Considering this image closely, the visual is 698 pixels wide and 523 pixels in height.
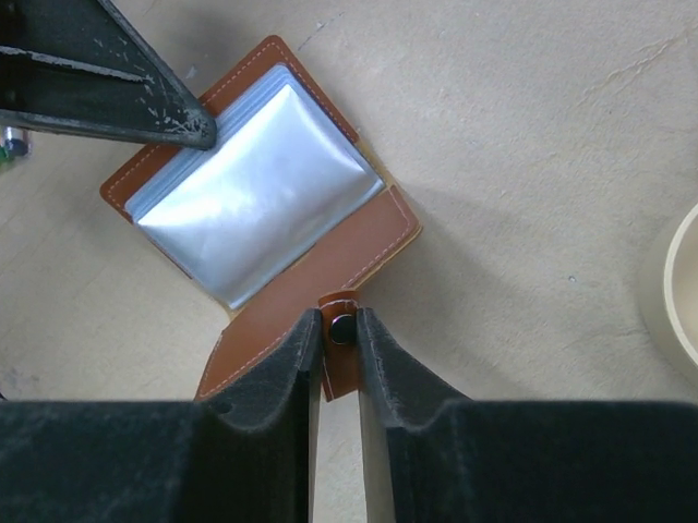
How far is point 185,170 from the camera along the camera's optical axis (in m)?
0.204

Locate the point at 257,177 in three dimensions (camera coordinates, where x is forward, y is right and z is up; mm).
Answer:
(207, -40, 37)

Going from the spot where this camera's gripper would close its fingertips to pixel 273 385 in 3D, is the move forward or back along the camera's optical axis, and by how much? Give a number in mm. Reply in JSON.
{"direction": "back", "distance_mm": 63}

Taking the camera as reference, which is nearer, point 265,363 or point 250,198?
point 265,363

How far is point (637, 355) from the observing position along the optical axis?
6.95 inches

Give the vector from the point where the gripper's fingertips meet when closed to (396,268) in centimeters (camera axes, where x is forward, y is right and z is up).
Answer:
(6.2, 2.4, 1.5)

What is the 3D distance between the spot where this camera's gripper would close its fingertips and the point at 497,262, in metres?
0.083

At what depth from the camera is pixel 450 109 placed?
0.212m

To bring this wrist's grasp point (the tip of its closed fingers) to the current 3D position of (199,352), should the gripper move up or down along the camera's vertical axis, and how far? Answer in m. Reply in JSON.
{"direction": "down", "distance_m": 0.029}

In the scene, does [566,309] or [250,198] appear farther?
[250,198]

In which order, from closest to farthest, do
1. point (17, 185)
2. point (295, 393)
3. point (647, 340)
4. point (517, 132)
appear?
1. point (295, 393)
2. point (647, 340)
3. point (517, 132)
4. point (17, 185)

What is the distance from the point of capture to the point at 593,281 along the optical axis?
0.185 m

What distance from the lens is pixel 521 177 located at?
0.653 feet

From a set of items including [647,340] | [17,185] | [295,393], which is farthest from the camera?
[17,185]

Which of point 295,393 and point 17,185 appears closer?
point 295,393

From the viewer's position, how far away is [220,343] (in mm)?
199

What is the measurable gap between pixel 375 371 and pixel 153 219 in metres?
0.149

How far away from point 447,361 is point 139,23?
0.263 meters

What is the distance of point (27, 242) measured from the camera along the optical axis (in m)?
0.291

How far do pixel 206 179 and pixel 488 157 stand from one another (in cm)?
12.2

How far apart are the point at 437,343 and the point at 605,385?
6.5cm

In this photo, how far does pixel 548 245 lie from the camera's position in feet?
0.630

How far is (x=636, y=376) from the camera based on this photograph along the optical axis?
0.176 metres

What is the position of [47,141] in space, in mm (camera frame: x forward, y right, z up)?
(296, -191, 76)

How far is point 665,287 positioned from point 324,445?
14.8 cm

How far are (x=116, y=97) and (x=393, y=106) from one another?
118mm

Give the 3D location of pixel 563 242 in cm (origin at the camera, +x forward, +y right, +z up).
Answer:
(19.0, 8.6, 0.8)
